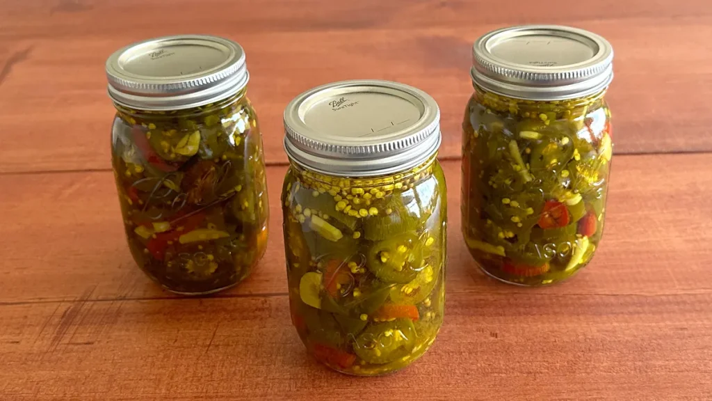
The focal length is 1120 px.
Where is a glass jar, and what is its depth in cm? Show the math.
Position in the image: (365, 224)
Opposite edges: (361, 81), (369, 374)
Apparent size = √((369 - 361)² + (374 - 81)²) = 293 px
Actual size ≈ 14.0 cm
Depth = focal length · actual size / apparent size = 1120 · 14.0 / 293 = 53.5 cm
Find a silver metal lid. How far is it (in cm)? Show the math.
Position in the image: (361, 127)
Opposite edges: (286, 131), (439, 124)
Apparent size = √((439 - 286)² + (131 - 124)²) = 153 px
Actual size ≈ 7.2 cm
Depth = focal length · actual size / apparent size = 1120 · 7.2 / 153 = 52.7 cm
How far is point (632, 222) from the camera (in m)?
0.68
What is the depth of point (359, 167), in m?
0.51
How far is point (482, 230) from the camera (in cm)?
61.9
